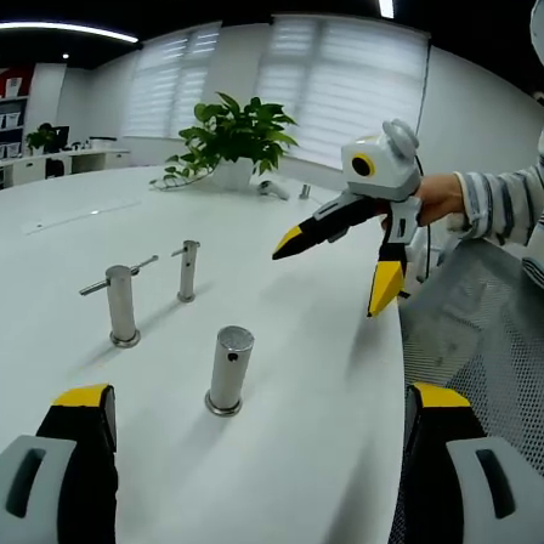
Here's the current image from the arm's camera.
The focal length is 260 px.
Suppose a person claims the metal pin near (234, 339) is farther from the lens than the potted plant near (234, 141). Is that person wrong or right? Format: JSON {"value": "wrong"}
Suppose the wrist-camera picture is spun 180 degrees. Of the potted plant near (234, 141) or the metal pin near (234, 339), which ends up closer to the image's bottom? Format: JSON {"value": "the potted plant"}
